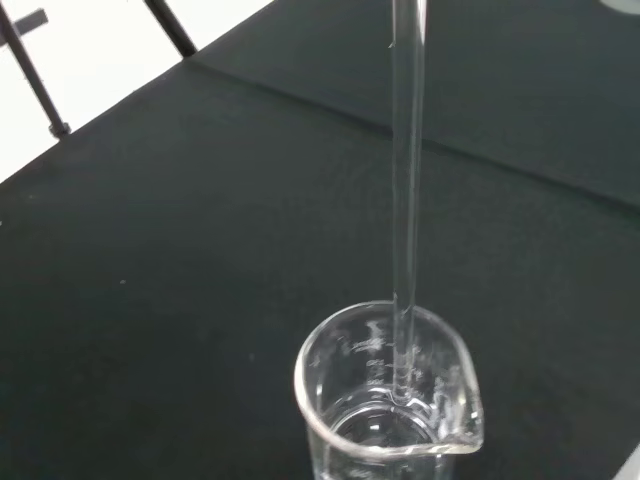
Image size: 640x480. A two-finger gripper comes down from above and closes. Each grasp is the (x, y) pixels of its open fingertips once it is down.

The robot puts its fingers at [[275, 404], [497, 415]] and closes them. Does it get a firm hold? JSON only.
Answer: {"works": true}

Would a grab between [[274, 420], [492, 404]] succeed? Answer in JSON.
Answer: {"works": true}

